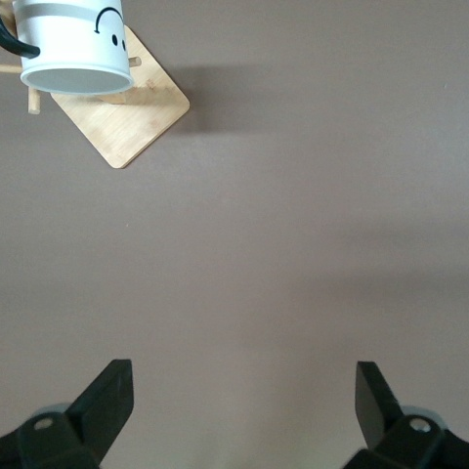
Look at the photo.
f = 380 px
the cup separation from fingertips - 29.9 centimeters
